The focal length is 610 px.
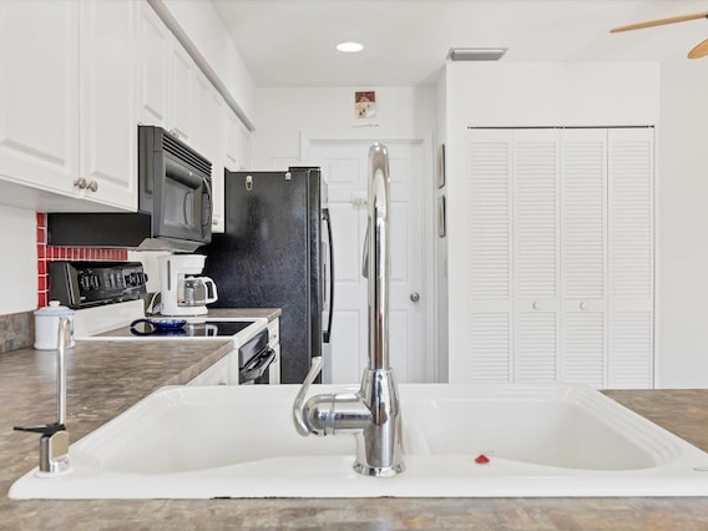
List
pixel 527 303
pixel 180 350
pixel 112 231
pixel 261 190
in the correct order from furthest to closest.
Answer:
pixel 527 303, pixel 261 190, pixel 112 231, pixel 180 350

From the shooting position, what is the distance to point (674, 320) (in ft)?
13.1

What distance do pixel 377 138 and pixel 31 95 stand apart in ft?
10.7

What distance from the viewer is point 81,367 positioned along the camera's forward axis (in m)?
1.52

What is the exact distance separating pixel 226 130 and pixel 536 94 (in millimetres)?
1992

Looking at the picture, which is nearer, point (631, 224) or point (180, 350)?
point (180, 350)

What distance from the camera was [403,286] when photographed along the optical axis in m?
4.43

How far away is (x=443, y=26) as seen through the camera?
330cm

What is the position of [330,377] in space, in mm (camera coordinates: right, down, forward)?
(-151, 734, 4024)

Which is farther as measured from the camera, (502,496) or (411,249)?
(411,249)

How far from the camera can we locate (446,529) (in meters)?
0.56

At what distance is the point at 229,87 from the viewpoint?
3364 millimetres

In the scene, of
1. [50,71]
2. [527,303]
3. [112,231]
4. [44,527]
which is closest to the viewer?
[44,527]

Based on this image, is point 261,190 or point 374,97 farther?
point 374,97

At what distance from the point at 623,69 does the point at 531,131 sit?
0.72 meters

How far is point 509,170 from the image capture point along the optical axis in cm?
396

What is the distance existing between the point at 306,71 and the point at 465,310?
188 cm

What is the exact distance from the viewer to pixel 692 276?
398 centimetres

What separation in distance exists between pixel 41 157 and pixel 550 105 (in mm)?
3308

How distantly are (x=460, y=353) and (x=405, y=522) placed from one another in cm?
345

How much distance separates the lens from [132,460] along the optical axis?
0.91 metres

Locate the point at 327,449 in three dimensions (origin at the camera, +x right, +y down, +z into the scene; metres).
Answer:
(-0.05, 0.33, 1.10)

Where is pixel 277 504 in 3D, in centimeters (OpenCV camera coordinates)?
(-8, 24, 62)
